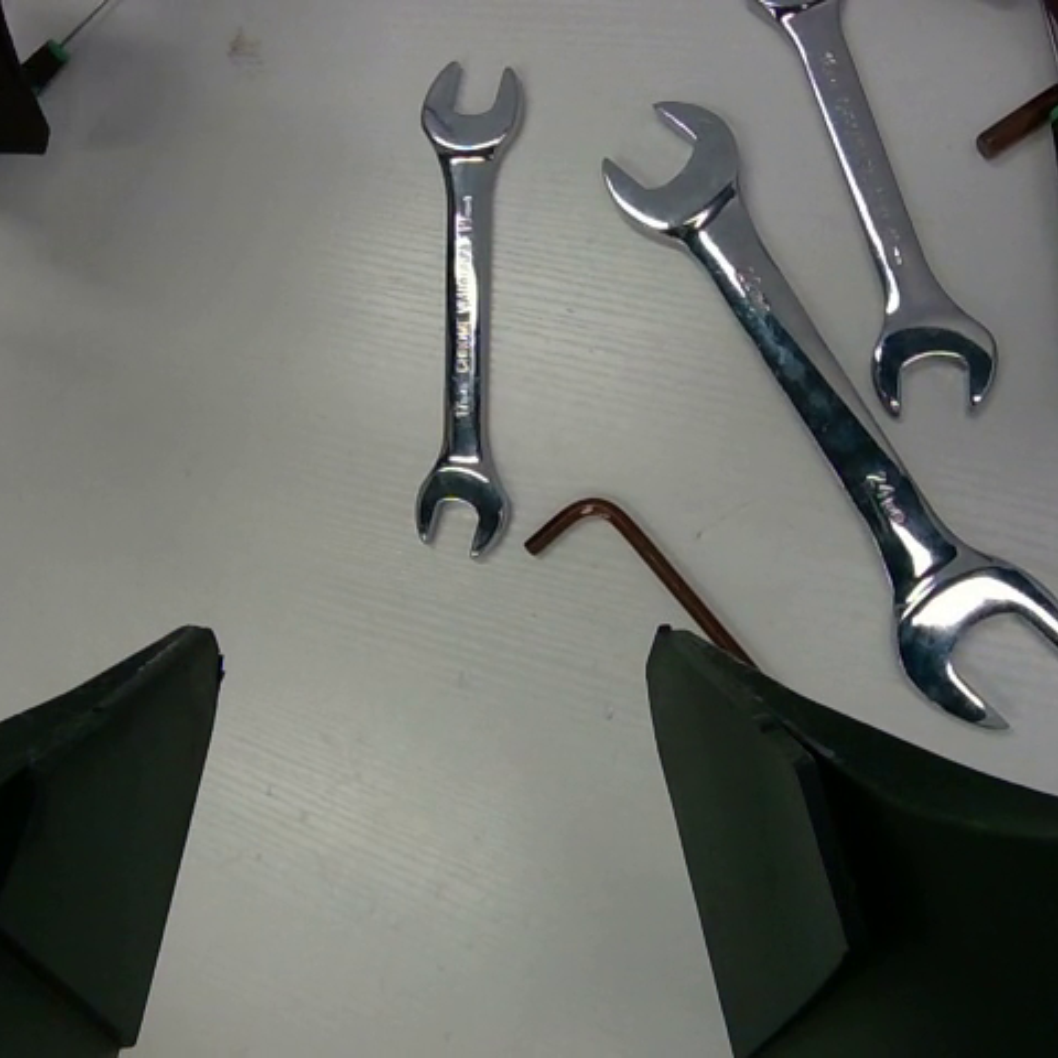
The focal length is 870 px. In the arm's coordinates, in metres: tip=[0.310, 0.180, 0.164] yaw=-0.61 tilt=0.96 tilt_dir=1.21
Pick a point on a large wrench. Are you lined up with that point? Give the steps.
Large wrench: pixel (948, 585)
Where the gripper would land if lowered vertically: (591, 611)
Error right in the picture ≈ 0.108 m
Error up in the picture ≈ 0.007 m
Picture right, in the arm's axes = (cos(yaw), sin(yaw)) = (cos(-0.61), sin(-0.61)) = (0.820, -0.573)
Picture up, in the arm's axes = (-sin(yaw), cos(yaw)) = (0.573, 0.820)
Move = error right × picture right + error up × picture up = 0.108 × (0.820, -0.573) + 0.007 × (0.573, 0.820) = (0.093, -0.056) m
Target = tip + move = (0.310, 0.180) + (0.093, -0.056) = (0.403, 0.124) m
Length of the move = √(0.093² + (-0.056)²) = 0.109 m
Lined up (within 0.02 m)? 0.109 ≥ 0.02, so no
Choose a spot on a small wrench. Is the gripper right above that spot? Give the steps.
Small wrench: pixel (468, 142)
Where the gripper would land if lowered vertically: (591, 611)
Error right in the picture ≈ -0.040 m
Error up in the picture ≈ 0.171 m
Picture right, in the arm's axes = (cos(yaw), sin(yaw)) = (cos(-0.61), sin(-0.61)) = (0.820, -0.573)
Picture up, in the arm's axes = (-sin(yaw), cos(yaw)) = (0.573, 0.820)
Move = error right × picture right + error up × picture up = -0.040 × (0.820, -0.573) + 0.171 × (0.573, 0.820) = (0.065, 0.163) m
Target = tip + move = (0.310, 0.180) + (0.065, 0.163) = (0.375, 0.343) m
Length of the move = √(0.065² + 0.163²) = 0.175 m
Lined up (within 0.02 m)? 0.175 ≥ 0.02, so no
